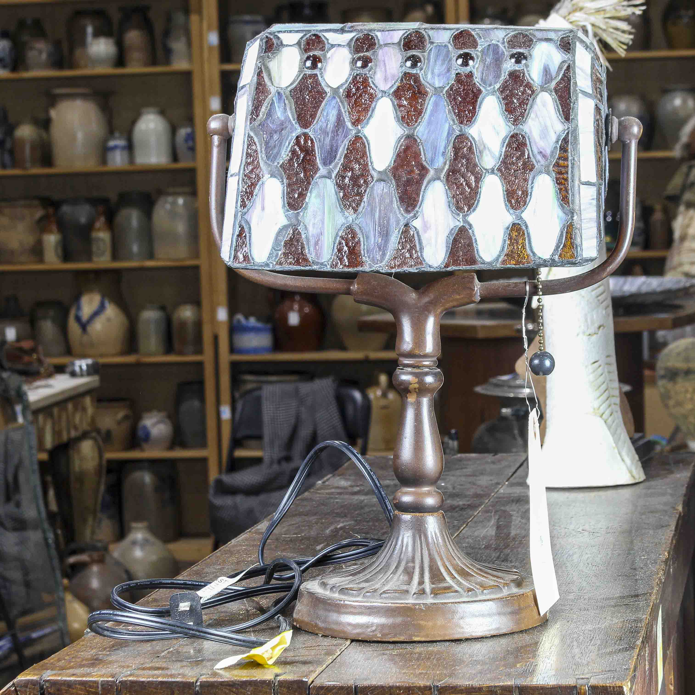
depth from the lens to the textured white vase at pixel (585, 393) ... 1.320 meters
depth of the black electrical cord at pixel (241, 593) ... 1.025 meters
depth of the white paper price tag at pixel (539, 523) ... 0.987 meters
